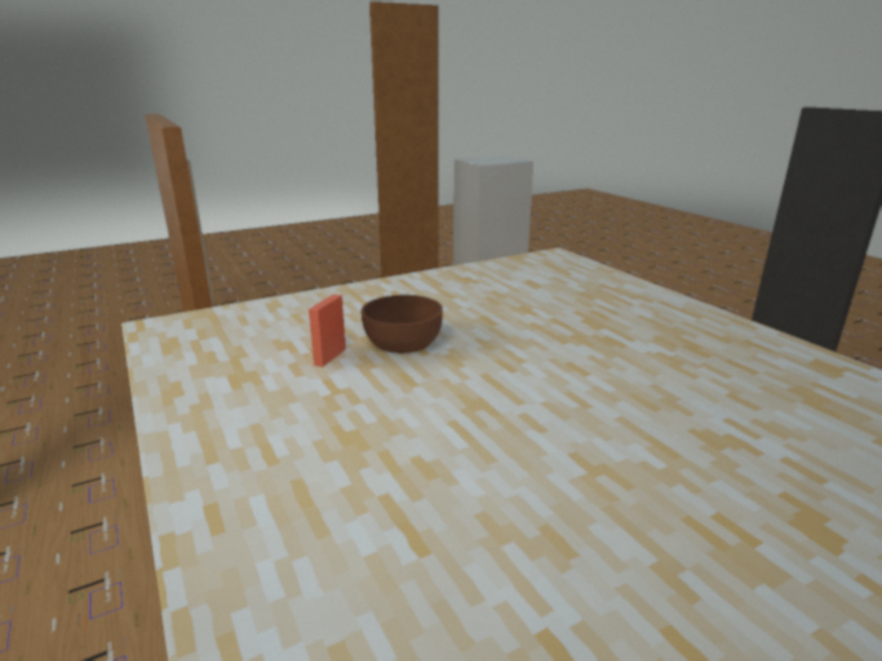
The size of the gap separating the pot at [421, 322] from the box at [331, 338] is 2.4 centimetres.
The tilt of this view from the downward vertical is 66°.
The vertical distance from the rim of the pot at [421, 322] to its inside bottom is 4.7 centimetres.
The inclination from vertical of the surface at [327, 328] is 0°.
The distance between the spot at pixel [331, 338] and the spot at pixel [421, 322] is 12.0 centimetres.
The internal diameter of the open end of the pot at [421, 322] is 10.6 centimetres.
